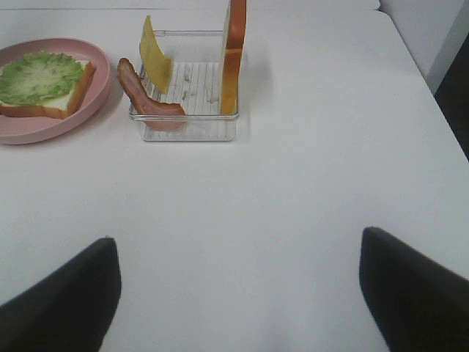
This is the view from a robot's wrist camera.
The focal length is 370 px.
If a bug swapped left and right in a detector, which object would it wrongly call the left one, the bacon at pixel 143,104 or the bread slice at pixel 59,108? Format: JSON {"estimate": "the bacon"}
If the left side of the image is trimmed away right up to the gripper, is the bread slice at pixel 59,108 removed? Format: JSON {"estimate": "yes"}
